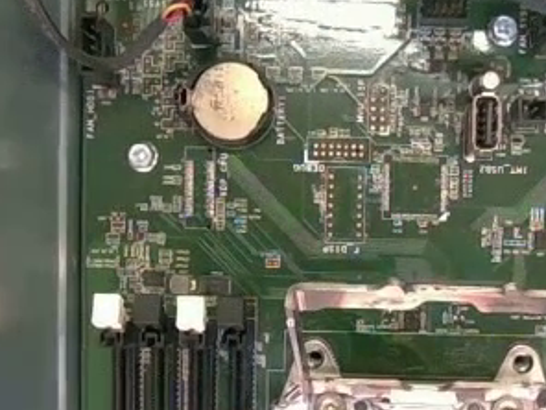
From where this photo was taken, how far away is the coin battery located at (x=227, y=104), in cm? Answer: That's 19.8 cm.
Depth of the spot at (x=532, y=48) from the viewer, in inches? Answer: Depth: 7.7 in.
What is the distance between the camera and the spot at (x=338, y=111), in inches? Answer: That's 7.9 in.
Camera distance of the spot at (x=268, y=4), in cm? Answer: About 20.5 cm.
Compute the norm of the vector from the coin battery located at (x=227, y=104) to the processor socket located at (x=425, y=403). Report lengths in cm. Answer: My estimate is 9.4 cm.
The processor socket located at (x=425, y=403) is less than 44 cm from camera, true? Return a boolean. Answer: True
